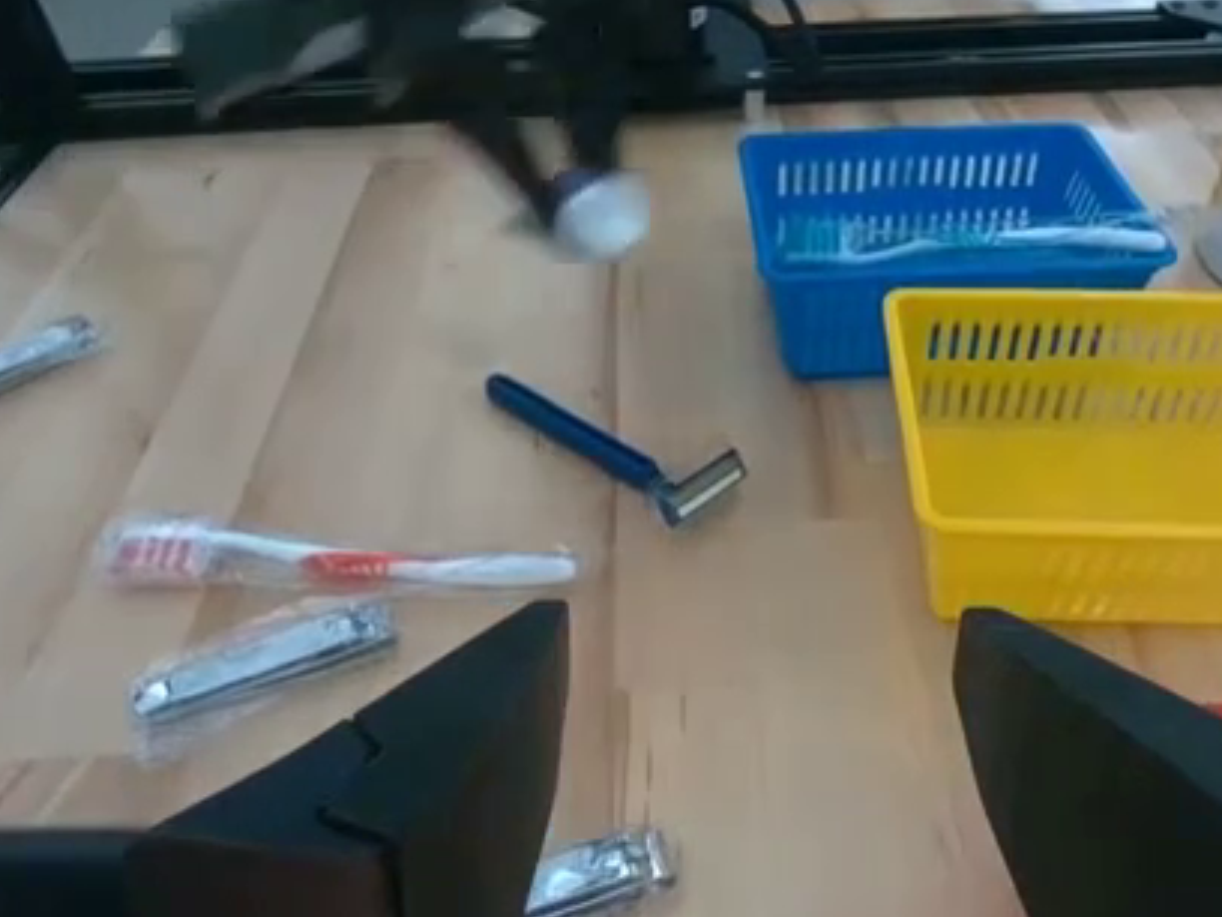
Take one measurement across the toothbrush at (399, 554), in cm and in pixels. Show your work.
Actual size: about 16.6 cm
Edge pixels: (103, 550), (573, 557)
Size in the image = sqrt((573 - 103)^2 + (557 - 550)^2) = 470 px
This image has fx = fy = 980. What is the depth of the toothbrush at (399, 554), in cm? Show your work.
Distance from the camera = focal length * actual size / size in the image = 980 * 16.6 / 470 = 34.6 cm
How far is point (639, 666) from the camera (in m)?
0.30
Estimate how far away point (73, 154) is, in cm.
56.4
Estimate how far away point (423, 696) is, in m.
0.08
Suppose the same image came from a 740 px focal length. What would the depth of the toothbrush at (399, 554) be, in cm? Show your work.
Distance from the camera = focal length * actual size / size in the image = 740 * 16.6 / 470 = 26.1 cm
